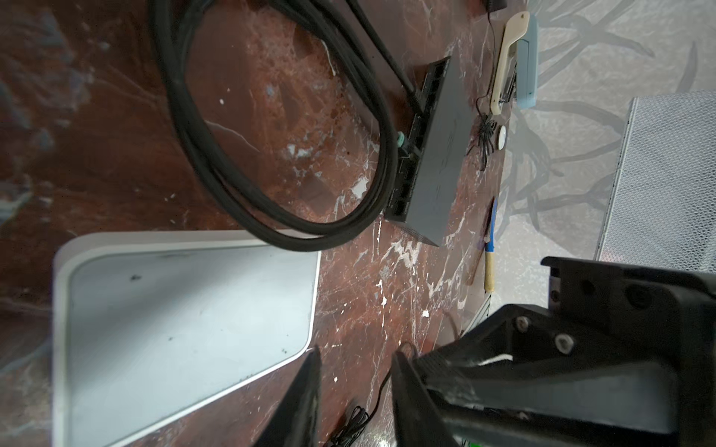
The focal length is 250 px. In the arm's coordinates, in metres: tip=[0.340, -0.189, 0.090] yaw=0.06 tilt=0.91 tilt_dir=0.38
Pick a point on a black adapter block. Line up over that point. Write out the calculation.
Black adapter block: at (438, 138)
Going straight down, the gripper lands at: (267, 312)
Offset right in the image ≈ 0.190 m
Offset up in the image ≈ 0.094 m
Image right, in the arm's axes = (cos(yaw), sin(yaw)) = (cos(0.06), sin(0.06)) = (0.998, 0.060)
Image up, in the arm's axes = (-sin(yaw), cos(yaw)) = (-0.060, 0.998)
Move = offset right · image right + offset up · image up = 0.190 · (0.998, 0.060) + 0.094 · (-0.060, 0.998) = (0.184, 0.105) m
Target = tip + move = (0.340, -0.189) + (0.184, 0.105) = (0.524, -0.084) m
Distance to move = √(0.184² + 0.105²) = 0.212 m
Lined up before the move (within 0.02 m)? 0.212 ≥ 0.02, so no
